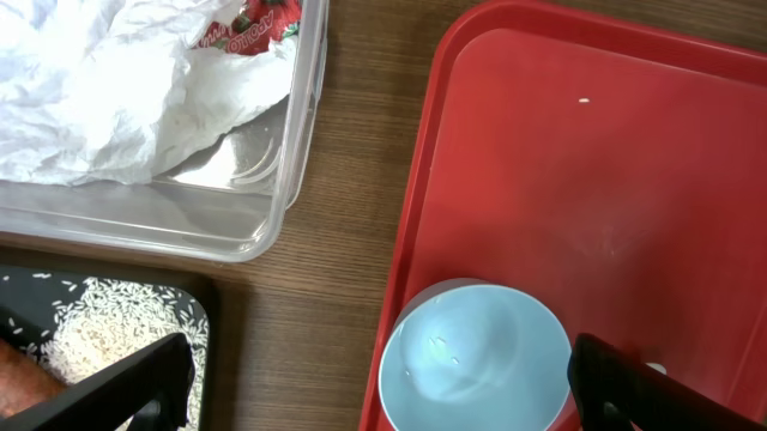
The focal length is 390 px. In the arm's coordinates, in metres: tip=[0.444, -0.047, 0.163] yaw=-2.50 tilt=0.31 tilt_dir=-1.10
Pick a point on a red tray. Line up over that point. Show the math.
Red tray: pixel (587, 198)
Where the gripper would land: (369, 229)
Offset right in the picture ≈ 0.150 m
Offset up in the picture ≈ 0.022 m
Picture right, in the arm's axes = (cos(yaw), sin(yaw)) = (cos(-2.50), sin(-2.50)) = (-0.801, -0.598)
Picture up, in the arm's axes = (-sin(yaw), cos(yaw)) = (0.598, -0.801)
Move = offset right × picture right + offset up × picture up = 0.150 × (-0.801, -0.598) + 0.022 × (0.598, -0.801) = (-0.107, -0.107) m
Target = tip + move = (0.444, -0.047) + (-0.107, -0.107) = (0.337, -0.154) m
Distance to move = √((-0.107)² + (-0.107)²) = 0.151 m
Already lined up (within 0.02 m)? 0.151 ≥ 0.02, so no
